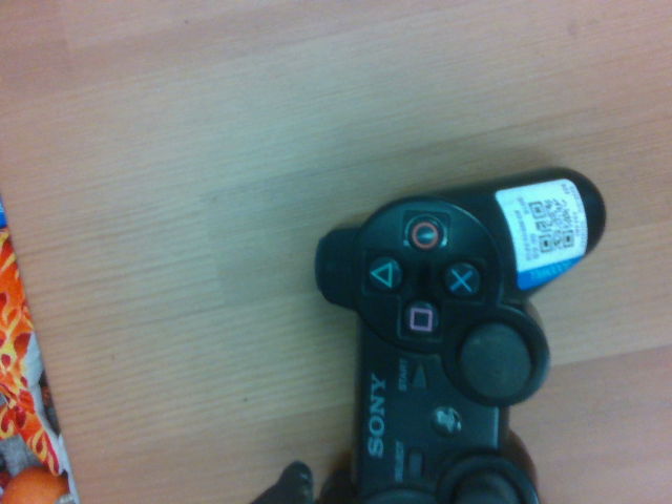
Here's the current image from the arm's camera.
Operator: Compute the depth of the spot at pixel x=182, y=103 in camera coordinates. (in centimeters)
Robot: 22.0 cm.
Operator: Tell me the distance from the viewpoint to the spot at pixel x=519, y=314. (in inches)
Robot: 7.1 in.
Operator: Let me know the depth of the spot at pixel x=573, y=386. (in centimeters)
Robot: 22.9 cm.
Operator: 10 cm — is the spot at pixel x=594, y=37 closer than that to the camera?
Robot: No.
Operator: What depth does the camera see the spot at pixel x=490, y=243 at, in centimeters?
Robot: 18.1 cm.
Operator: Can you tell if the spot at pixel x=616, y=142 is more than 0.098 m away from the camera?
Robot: Yes.
